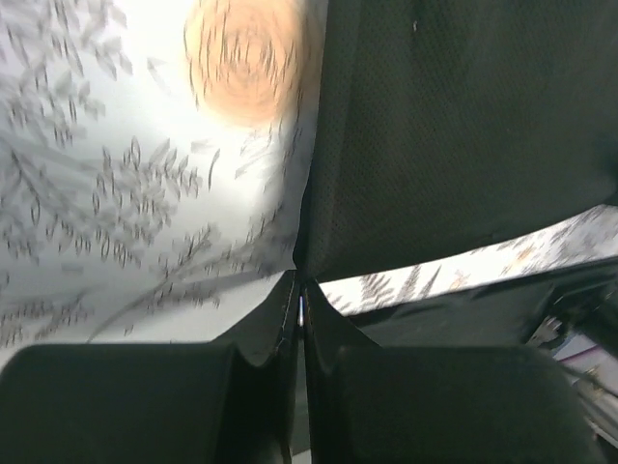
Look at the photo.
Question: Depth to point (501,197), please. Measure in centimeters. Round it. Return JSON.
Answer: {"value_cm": 19}

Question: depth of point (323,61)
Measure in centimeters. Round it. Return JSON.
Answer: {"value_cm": 11}

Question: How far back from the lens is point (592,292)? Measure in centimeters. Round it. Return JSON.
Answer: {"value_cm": 36}

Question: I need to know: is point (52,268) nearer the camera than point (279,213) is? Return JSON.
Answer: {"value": true}

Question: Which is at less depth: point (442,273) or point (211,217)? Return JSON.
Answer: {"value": "point (211,217)"}

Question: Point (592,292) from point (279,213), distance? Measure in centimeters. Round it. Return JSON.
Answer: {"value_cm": 37}

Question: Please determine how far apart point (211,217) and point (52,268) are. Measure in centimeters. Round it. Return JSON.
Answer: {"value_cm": 5}

